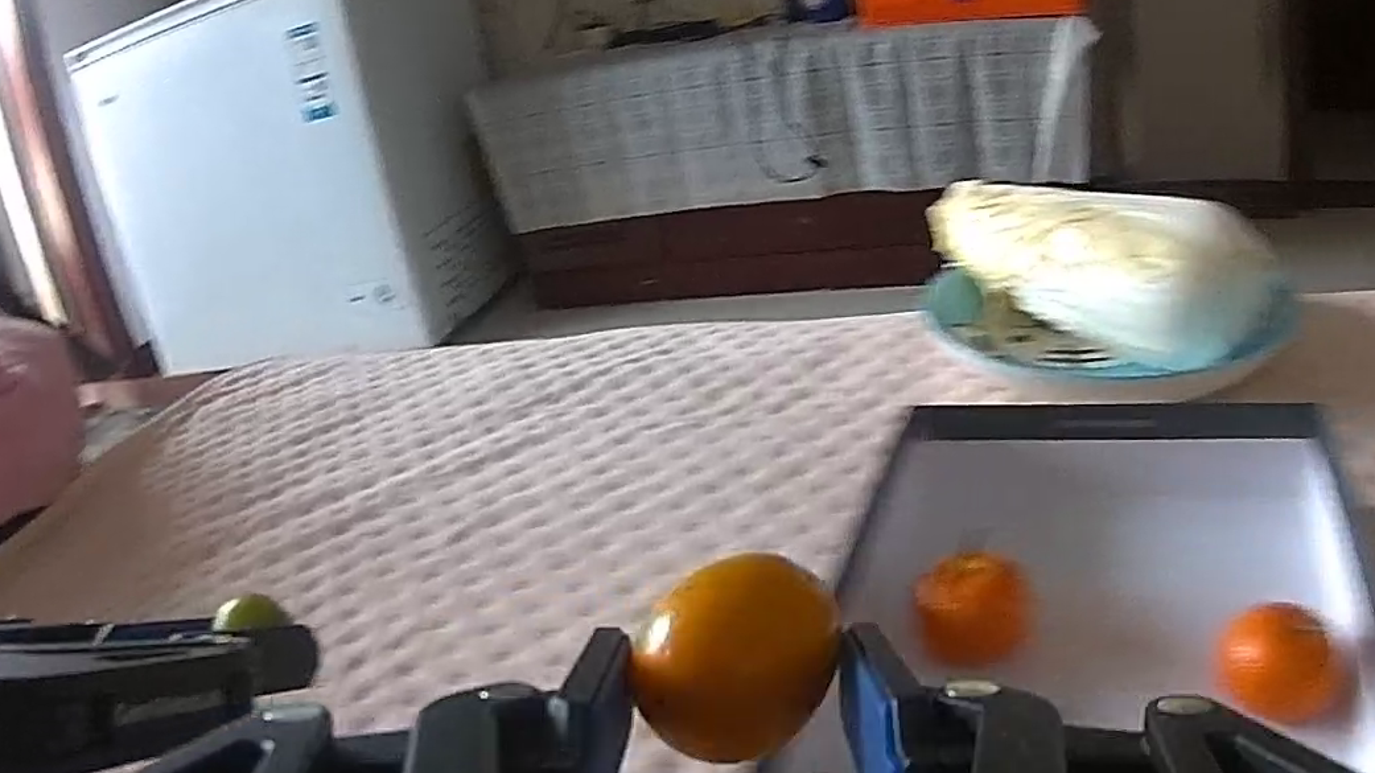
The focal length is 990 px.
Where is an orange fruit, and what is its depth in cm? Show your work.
Pixel: (736, 675)
Edges: (657, 738), (817, 578)
Span in pixels = sqrt((817 - 657)**2 + (738 - 578)**2) = 226 px
Actual span ~ 3.3 cm
Depth = focal length * actual span / span in pixels = 990 * 3.3 / 226 = 14.5 cm
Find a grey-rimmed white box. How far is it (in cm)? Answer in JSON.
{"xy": [1139, 497], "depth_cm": 37.6}
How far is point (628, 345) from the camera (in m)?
0.635
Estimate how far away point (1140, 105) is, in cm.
196.0
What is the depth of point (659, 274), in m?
2.019
